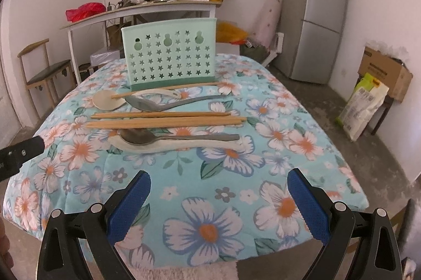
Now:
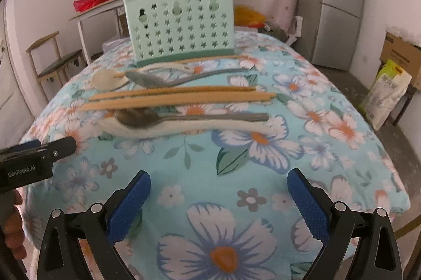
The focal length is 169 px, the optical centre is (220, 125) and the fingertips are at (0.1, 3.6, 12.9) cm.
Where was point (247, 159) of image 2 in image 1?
[222, 168]
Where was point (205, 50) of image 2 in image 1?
[190, 77]
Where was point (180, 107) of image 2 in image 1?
[171, 129]
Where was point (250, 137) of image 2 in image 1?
[224, 153]
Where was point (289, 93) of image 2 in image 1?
[259, 116]
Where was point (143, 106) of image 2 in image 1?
[141, 127]
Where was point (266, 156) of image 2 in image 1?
[235, 165]
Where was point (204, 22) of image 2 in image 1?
[190, 53]
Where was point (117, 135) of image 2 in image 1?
[123, 150]
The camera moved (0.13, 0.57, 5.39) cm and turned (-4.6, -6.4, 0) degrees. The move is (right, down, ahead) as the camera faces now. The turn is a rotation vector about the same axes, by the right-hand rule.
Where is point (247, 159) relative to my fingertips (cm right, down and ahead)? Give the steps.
Same point in image 1: (222, 168)
Lens distortion: small
With the camera's turn undone = (222, 168) rotated by (4.6, 6.4, 0) degrees = (241, 154)
Parallax in x = 241 - 247 = -6 px, too small to triangulate
Depth by eye ~ 12.2 cm
Right of the camera = (x - centre x) * depth / focal length = (247 - 220) * 12.2 / 169 = 1.9 cm
Down from the camera = (y - centre y) * depth / focal length = (159 - 125) * 12.2 / 169 = 2.5 cm
Offset = (right, down, depth) - fingertips = (1.9, 2.5, 12.2) - (0.1, 3.6, 12.9) = (1.8, -1.1, -0.7) cm
Between the fingers? maybe
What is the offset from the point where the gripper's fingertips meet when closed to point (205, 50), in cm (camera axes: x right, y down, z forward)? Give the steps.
Same point in image 1: (190, 77)
Lens distortion: too large to triangulate
Depth by eye ~ 26.3 cm
Right of the camera ~ -2.5 cm
Down from the camera ~ -12.7 cm
Offset = (right, down, depth) - fingertips = (-2.5, -12.7, 26.3) - (0.1, 3.6, 12.9) = (-2.6, -16.3, 13.4) cm
Between the fingers? no
